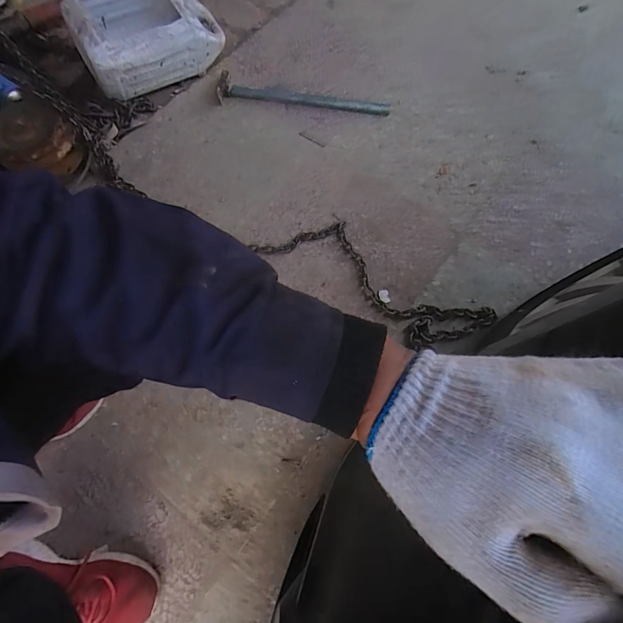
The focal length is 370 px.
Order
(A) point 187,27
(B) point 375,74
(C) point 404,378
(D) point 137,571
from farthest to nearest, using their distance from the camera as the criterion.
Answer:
(B) point 375,74 > (A) point 187,27 > (D) point 137,571 > (C) point 404,378

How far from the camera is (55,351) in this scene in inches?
8.26

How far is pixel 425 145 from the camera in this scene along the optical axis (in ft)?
3.029

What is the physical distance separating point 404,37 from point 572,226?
2.319 ft

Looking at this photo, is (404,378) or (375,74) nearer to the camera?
(404,378)

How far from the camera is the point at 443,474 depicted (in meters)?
0.178

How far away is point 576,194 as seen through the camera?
0.931m

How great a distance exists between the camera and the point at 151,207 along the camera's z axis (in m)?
0.239

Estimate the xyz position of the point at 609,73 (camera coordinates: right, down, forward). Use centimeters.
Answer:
(83.4, -67.4, 105.8)

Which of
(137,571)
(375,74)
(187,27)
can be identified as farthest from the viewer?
(375,74)

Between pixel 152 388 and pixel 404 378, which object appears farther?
pixel 152 388

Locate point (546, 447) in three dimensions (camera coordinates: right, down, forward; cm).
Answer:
(9.5, 5.4, 16.1)

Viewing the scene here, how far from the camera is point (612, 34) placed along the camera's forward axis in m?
1.113

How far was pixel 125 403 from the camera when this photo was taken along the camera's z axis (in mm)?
692

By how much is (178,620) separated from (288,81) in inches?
47.23

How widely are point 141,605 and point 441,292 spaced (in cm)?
77.3

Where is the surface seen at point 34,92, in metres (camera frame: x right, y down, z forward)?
(-0.595, -0.470, 0.724)

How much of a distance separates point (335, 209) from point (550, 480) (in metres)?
0.772

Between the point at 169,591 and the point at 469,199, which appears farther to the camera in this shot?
the point at 469,199

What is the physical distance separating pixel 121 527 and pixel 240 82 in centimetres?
107.5

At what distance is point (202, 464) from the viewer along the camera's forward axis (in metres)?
0.682

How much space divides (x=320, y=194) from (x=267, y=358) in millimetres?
725

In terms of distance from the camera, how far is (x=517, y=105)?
1001 mm
